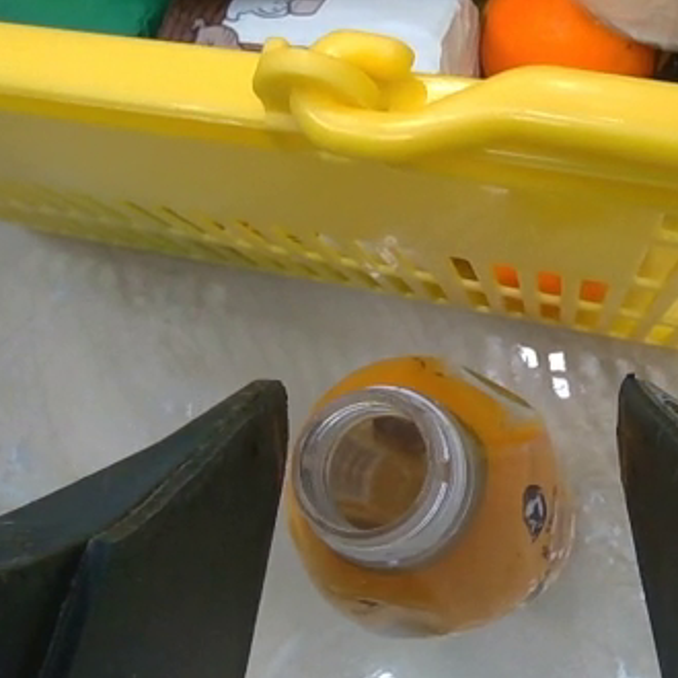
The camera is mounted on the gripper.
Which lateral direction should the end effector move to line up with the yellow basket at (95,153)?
left
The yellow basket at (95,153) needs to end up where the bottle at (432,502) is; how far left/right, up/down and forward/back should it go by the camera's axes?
right 9.5 centimetres, down 7.6 centimetres and back 7.9 centimetres
